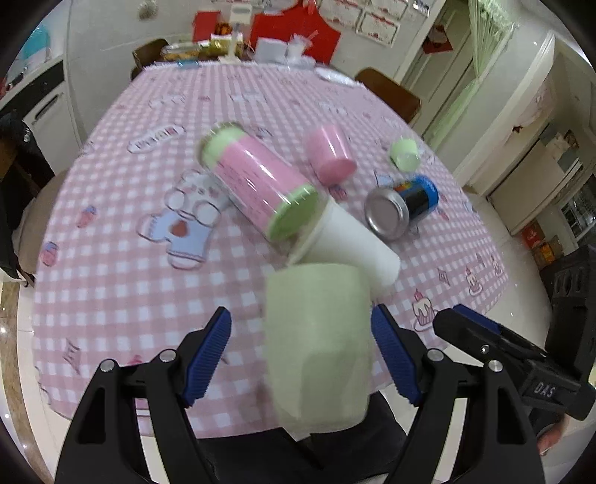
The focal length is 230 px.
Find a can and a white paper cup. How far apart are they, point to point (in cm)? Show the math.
Can: at (274, 195), depth: about 18.7 cm
White paper cup: at (334, 237), depth: about 17.6 cm
Gap in the image plane: about 6.0 cm
Depth gap = 18.7 - 17.6 = 1.1 cm
Straight-line distance = sqrt(gap in the image plane^2 + depth gap^2) = sqrt(6.0^2 + 1.1^2) = 6.1 cm
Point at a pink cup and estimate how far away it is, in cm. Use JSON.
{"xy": [327, 148], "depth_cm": 27.5}
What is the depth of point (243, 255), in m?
0.22
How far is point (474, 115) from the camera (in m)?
1.44
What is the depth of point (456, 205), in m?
0.42
